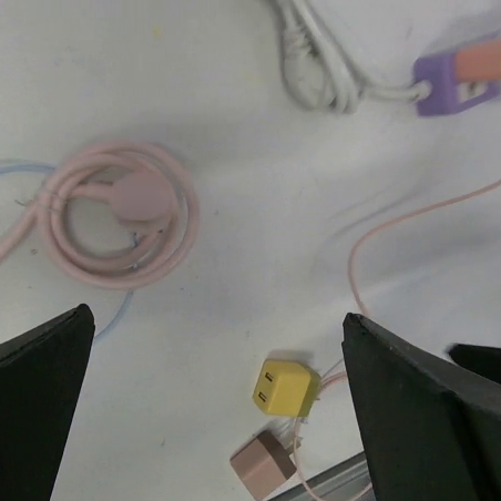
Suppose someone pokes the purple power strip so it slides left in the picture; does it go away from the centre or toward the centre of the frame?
toward the centre
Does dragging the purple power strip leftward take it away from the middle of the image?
no
